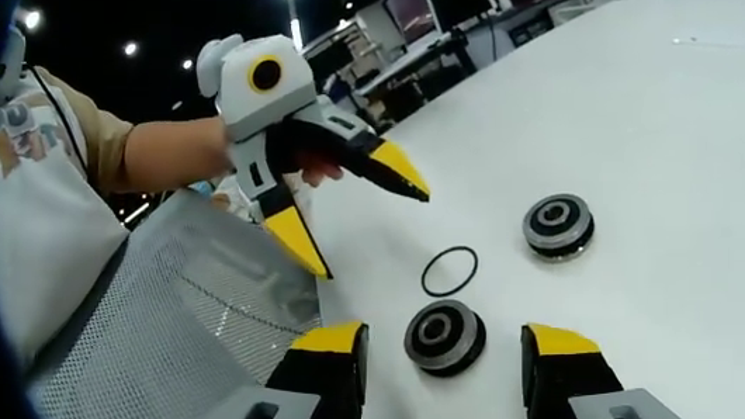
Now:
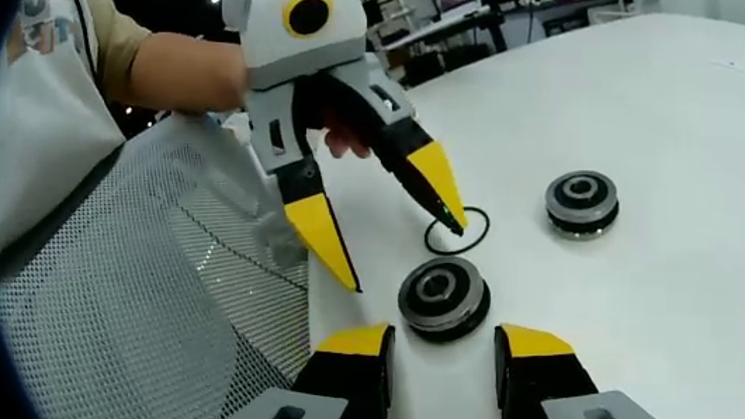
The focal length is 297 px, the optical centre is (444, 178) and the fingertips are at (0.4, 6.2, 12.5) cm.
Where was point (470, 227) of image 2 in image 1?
[460, 266]
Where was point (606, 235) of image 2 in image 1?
[587, 251]
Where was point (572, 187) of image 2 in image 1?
[546, 215]
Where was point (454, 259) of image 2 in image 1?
[449, 301]
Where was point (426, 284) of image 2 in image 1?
[426, 329]
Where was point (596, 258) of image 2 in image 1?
[581, 274]
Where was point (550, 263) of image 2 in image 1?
[537, 287]
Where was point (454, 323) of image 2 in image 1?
[455, 359]
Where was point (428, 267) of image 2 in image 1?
[425, 313]
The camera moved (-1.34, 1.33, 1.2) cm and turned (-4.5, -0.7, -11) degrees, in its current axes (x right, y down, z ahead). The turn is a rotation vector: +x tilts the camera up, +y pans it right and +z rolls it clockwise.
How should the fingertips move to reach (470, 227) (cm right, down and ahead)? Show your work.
Same point in image 1: (460, 266)
Lens distortion: small
Without the rotation = (460, 266) rotated by (4.5, 0.7, 11) degrees = (449, 243)
Disparity in x = 449 - 470 = -21 px
Pixels from centre = 449 - 444 = 5 px
Depth = (focal length * move right - pixels from centre * move ahead) / disparity = (297 * (-1.34) - 5 * 1.2) / (-21) = (-397.98 - 6) / (-21) = -403.98 / (-21) = 19.2 cm
Right of the camera = (x - centre x) * depth / focal length = (470 - 444) * 19.2 / 297 = 1.7 cm
Down from the camera = (y - centre y) * depth / focal length = (227 - 178) * 19.2 / 297 = 3.2 cm
From the fingertips = (right, down, depth) - fingertips = (1.7, 3.2, 19.2) - (0.4, 6.2, 12.5) = (1.3, -3.0, 6.7) cm
If I closed now, would that point be between the fingertips? no
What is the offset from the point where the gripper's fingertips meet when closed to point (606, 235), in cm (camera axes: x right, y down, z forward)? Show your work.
Same point in image 1: (587, 251)
Lens distortion: too large to triangulate
Depth: about 14.4 cm
Right of the camera: about 8.9 cm
Down from the camera: about 3.1 cm
From the fingertips = (right, down, depth) - fingertips = (8.9, 3.1, 14.4) - (0.4, 6.2, 12.5) = (8.5, -3.1, 1.9) cm
If I closed now, would that point be between the fingertips? no
